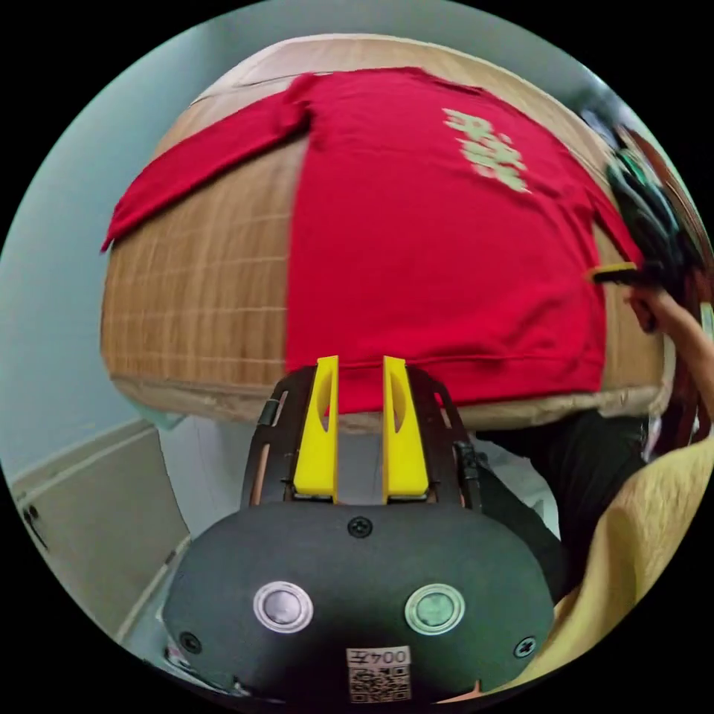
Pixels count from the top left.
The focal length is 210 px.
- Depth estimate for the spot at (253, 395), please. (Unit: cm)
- 22 cm
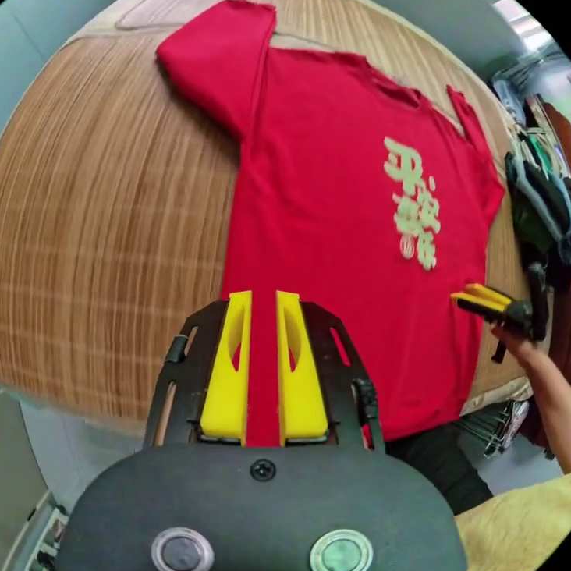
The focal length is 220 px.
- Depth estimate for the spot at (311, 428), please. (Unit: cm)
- 6 cm
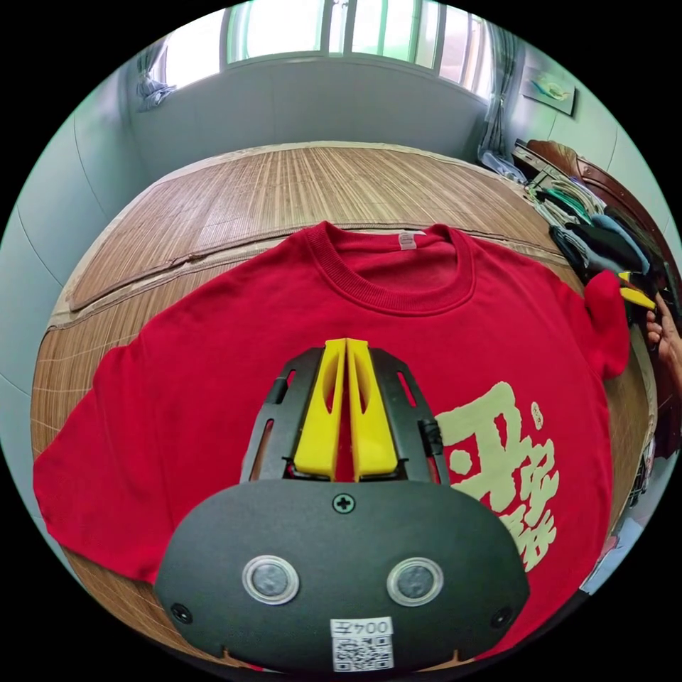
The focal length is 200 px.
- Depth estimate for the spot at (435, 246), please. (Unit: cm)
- 21 cm
